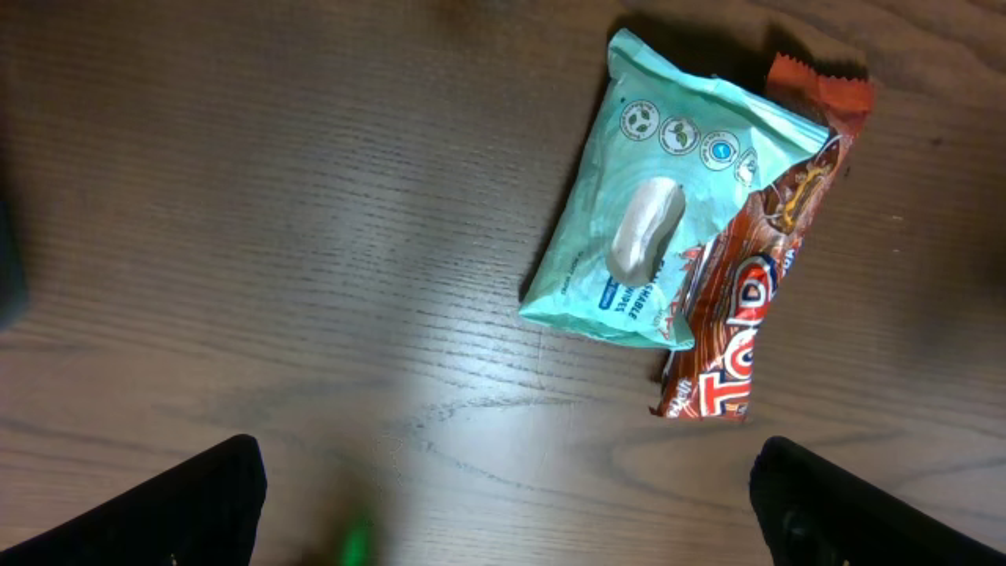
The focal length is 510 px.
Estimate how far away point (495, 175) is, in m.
0.220
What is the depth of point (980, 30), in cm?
19.9
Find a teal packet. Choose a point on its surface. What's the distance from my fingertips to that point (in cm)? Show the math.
Where the fingertips would meet: pixel (501, 465), depth ≈ 9.5 cm
Teal packet: pixel (693, 142), depth ≈ 17.9 cm
Forward = object depth − fingertip depth = 17.9 − 9.5 = 8.4 cm
Right of the fingertips ≈ 6.7 cm
Down from the fingertips ≈ -8.4 cm
Total distance = √(forward² + right² + down²) = √(8.4² + 6.7² + (-8.4)²) = 13.6 cm
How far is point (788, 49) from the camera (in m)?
0.200
